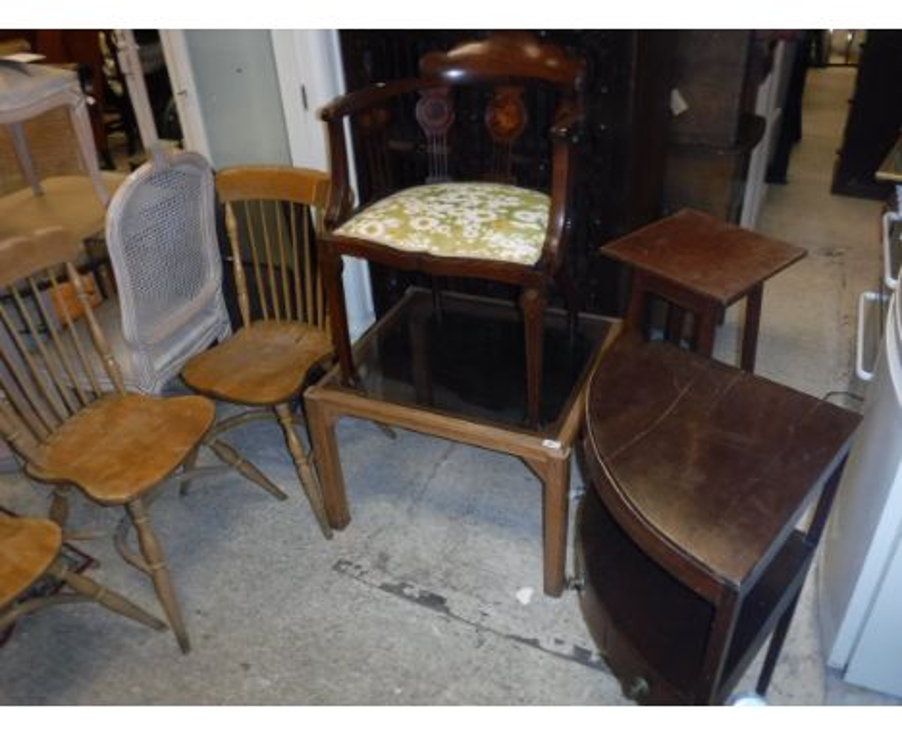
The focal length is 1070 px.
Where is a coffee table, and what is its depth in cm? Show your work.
Location: (467, 396)
Opposite edges: (309, 388), (579, 411)
Apparent span = √((579 − 309)² + (411 − 388)²) = 271 px
True span ≈ 59.0 cm
Distance from the camera = focal length × true span ÷ apparent span = 1070 × 59.0 ÷ 271 = 233.0 cm
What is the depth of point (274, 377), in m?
2.393
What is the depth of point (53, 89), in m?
2.674
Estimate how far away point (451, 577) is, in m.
2.330
